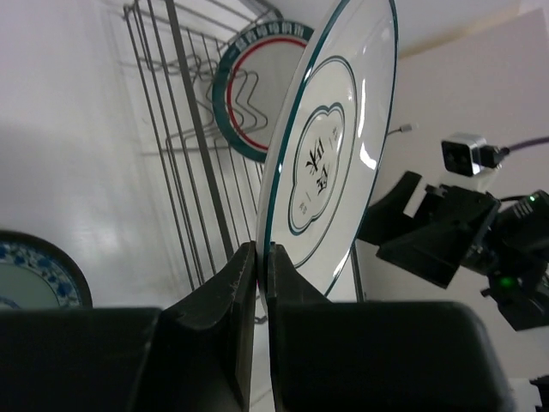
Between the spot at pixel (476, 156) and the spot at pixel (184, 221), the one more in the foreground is the spot at pixel (476, 156).
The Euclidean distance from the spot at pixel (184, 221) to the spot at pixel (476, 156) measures 13.8 inches.
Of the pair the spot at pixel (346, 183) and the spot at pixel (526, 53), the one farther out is the spot at pixel (526, 53).
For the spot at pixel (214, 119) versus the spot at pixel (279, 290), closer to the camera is the spot at pixel (279, 290).
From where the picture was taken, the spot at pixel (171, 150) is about 17.1 inches away.
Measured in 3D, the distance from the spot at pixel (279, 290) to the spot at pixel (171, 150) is 15.1 inches.
